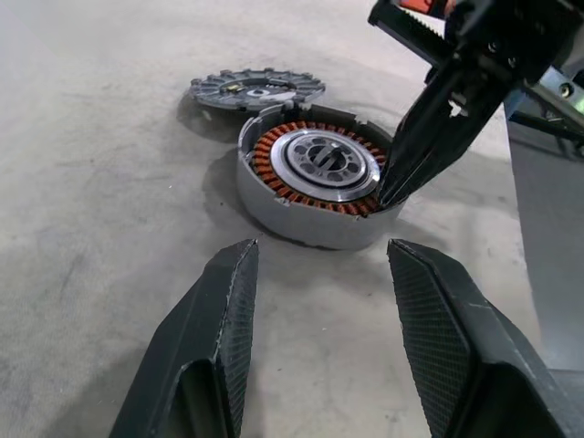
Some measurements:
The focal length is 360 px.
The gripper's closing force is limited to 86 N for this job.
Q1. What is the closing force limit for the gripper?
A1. 86 N

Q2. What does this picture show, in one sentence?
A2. It shows an opened round motor-like part on a light grey work surface, with dark gripper fingers in the foreground and a flat round part behind it.

Q3. Find the depth of the housing at (315, 186). No need to be exact.
A3. 17 cm

Q4. Pixel (370, 194) and the housing at (315, 186): distance? No need to be exact.
A4. 3 cm

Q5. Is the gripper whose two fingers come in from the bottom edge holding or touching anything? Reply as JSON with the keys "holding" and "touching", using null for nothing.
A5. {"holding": null, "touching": null}

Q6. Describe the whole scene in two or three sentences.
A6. A round grey motor-like part with a ring of copper-coloured windings sits open on a worn, light grey surface, with a flat, round, notched part lying behind it. Two dark gripper fingers reach in from the bottom of the view. At the upper right, a hand in a black glove or a dark hand-like gripper reaches toward the round part.

